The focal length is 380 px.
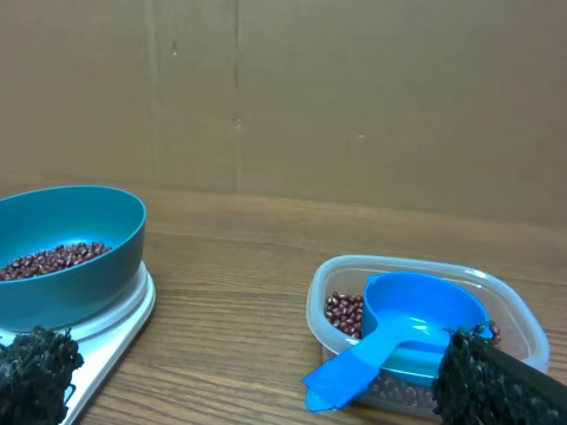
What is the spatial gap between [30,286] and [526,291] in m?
0.475

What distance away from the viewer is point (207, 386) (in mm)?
298

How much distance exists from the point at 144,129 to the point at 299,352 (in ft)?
1.505

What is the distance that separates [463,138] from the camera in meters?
0.555

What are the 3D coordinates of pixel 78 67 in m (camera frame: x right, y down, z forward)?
(-0.334, -0.236, 0.598)

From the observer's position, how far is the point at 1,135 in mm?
670

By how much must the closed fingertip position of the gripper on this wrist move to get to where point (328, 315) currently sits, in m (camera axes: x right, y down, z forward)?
(0.043, 0.051, 0.226)

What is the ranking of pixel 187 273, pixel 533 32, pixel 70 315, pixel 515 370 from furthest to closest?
pixel 533 32 → pixel 187 273 → pixel 70 315 → pixel 515 370

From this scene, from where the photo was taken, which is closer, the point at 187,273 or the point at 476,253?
the point at 187,273

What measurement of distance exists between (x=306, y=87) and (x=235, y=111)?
0.114m

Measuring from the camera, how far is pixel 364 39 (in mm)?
523

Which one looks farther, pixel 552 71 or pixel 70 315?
pixel 552 71

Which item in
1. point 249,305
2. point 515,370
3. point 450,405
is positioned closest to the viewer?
point 515,370

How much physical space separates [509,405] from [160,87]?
61.5cm

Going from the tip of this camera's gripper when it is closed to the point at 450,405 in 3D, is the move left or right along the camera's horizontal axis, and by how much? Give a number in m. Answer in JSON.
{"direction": "right", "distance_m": 0.047}

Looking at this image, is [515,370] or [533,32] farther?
[533,32]

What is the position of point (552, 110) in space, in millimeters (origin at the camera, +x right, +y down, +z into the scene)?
(353, -135, 524)

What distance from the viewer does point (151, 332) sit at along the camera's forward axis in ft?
1.136

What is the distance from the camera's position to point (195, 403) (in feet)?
0.928

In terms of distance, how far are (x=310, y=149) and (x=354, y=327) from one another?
0.339 meters

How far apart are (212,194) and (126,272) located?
0.340m

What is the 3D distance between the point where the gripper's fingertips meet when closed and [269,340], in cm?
26.4

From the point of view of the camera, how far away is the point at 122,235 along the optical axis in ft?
1.261

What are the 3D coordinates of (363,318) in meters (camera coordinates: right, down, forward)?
(0.059, 0.079, 0.290)

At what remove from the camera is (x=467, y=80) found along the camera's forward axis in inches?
20.67

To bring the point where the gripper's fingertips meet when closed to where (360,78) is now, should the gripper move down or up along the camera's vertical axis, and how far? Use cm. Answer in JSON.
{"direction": "up", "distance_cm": 22.3}

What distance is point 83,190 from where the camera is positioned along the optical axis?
1.256 feet
